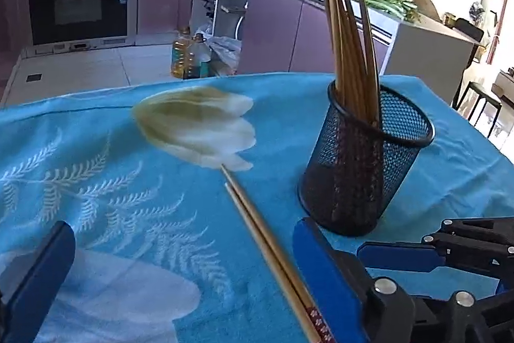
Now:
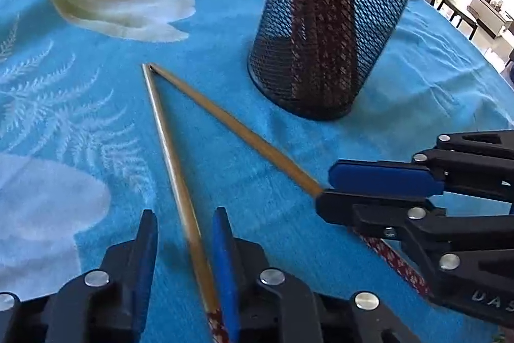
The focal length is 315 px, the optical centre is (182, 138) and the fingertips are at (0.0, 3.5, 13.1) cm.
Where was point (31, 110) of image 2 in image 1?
[130, 221]
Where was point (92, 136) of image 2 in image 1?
[183, 248]
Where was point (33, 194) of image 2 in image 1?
[139, 288]
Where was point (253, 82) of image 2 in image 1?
[303, 207]
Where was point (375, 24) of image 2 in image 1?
[394, 167]
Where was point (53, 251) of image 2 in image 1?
[157, 331]
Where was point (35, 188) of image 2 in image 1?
[140, 284]
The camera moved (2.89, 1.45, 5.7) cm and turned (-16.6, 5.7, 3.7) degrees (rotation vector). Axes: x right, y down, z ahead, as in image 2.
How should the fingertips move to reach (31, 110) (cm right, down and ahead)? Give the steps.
In image 1: (130, 221)
Lens distortion: too large to triangulate
Depth by eye ~ 16.1 cm
Right of the camera ~ -8.5 cm
Down from the camera ~ -1.6 cm
Offset = (right, down, depth) - fingertips = (-8.5, -1.6, 16.1) - (0.0, 3.5, 13.1) = (-8.5, -5.1, 3.0) cm
If I closed now, would that point be between the fingertips? no
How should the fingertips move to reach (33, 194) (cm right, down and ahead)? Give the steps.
In image 1: (139, 288)
Lens distortion: too large to triangulate
Depth by eye ~ 13.3 cm
Right of the camera ~ -6.9 cm
Down from the camera ~ 2.6 cm
Offset = (right, down, depth) - fingertips = (-6.9, 2.6, 13.3) - (0.0, 3.5, 13.1) = (-6.9, -0.9, 0.2) cm
If I closed now, would that point be between the fingertips? no
